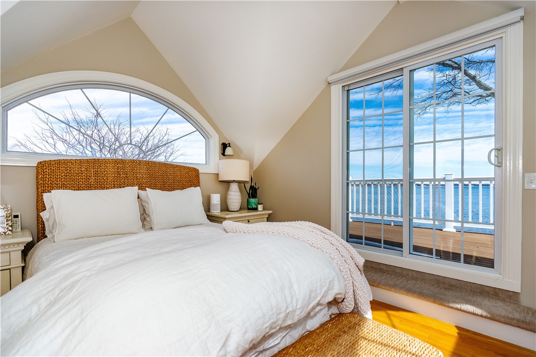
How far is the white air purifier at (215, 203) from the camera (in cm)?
341.1
